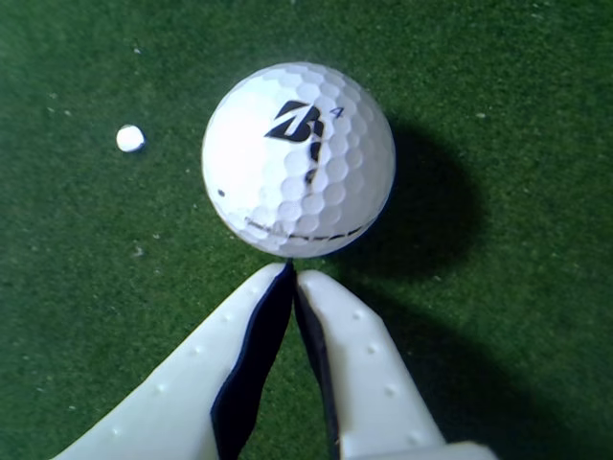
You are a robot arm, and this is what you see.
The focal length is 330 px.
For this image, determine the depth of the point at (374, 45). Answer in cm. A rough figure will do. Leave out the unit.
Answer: 12
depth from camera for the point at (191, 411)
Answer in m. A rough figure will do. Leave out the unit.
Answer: 0.06
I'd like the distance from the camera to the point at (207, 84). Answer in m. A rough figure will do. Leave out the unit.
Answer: 0.13
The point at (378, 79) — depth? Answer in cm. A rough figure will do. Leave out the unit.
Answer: 12
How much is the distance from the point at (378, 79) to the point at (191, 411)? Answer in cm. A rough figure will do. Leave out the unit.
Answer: 12
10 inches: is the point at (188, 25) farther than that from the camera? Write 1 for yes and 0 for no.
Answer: 0
